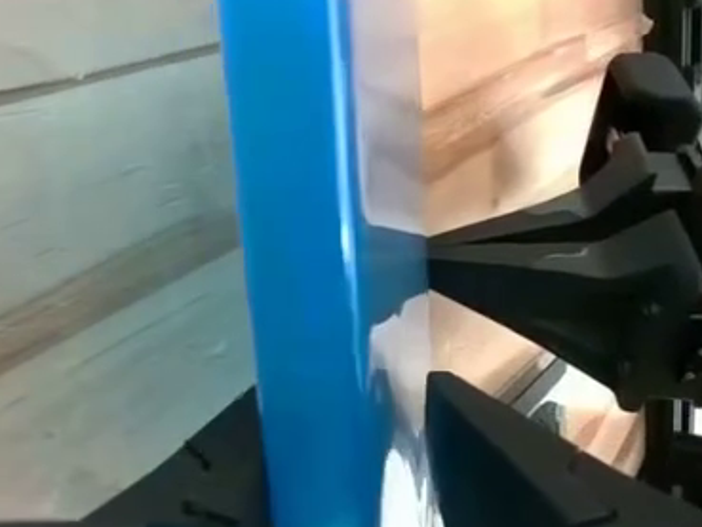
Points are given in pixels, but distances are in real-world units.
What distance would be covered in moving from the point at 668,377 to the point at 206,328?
13.0cm

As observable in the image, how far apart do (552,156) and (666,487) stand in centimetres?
32.9

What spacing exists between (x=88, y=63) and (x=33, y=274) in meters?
0.041

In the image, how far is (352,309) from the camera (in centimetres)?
7.0

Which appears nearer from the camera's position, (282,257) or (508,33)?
(282,257)

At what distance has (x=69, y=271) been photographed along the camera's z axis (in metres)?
0.114

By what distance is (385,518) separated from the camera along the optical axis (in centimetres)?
8.3

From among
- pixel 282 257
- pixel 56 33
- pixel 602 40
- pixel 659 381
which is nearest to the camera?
pixel 282 257

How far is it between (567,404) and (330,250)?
303mm

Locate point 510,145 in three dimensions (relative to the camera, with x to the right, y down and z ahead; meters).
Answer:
(0.065, -0.048, 0.259)

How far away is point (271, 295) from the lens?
0.230ft

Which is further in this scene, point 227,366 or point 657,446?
point 657,446

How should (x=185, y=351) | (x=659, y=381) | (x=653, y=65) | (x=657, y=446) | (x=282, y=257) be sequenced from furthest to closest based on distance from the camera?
(x=657, y=446) > (x=653, y=65) > (x=659, y=381) > (x=185, y=351) > (x=282, y=257)

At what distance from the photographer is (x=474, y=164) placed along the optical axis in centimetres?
23.6

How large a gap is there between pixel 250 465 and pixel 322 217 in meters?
0.029

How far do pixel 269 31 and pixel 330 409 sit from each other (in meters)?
0.043

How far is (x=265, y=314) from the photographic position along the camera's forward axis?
7.1 centimetres

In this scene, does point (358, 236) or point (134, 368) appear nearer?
point (358, 236)

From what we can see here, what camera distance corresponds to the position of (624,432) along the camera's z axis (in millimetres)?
442

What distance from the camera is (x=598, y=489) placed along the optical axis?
0.066 m

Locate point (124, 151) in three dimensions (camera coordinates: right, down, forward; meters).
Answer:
(-0.046, -0.023, 0.122)

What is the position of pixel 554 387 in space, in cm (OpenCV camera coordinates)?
(10.3, 6.3, 31.7)

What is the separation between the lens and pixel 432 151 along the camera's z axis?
0.212 meters
